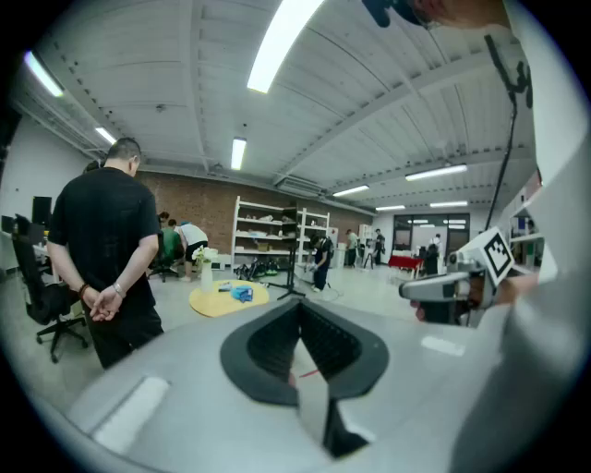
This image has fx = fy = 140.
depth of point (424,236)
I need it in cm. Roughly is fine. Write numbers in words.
Four hundred eighty-five centimetres
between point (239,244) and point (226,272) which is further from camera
Point (239,244)
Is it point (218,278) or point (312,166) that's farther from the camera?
Point (312,166)
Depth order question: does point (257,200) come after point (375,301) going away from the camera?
Yes
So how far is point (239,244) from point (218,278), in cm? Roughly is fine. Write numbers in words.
One hundred twenty-four centimetres
